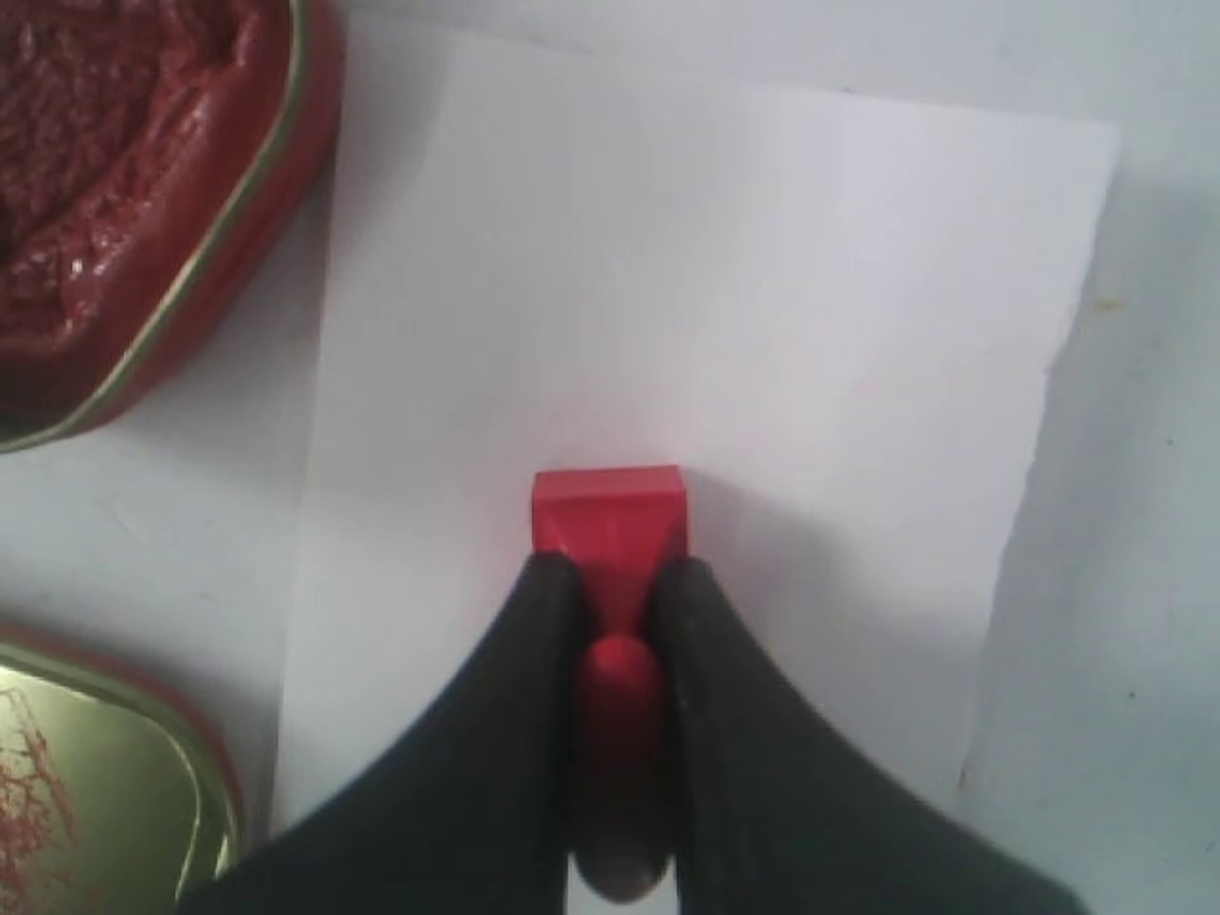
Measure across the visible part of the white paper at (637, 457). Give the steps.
Physical size: about 9.8 cm
Edge pixels: (313, 423), (1020, 499)
Size in pixels = sqrt((1020 - 313)^2 + (499 - 423)^2) = 711 px
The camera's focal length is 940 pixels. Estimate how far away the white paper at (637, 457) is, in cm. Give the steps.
Distance = focal length * physical size / size in pixels = 940 * 9.8 / 711 = 13.0 cm
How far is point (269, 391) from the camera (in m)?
0.128
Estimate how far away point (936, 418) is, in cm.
13.0
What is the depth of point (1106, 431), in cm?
13.1
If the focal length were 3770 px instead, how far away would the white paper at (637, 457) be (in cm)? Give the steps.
Distance = focal length * physical size / size in pixels = 3770 * 9.8 / 711 = 52.0 cm
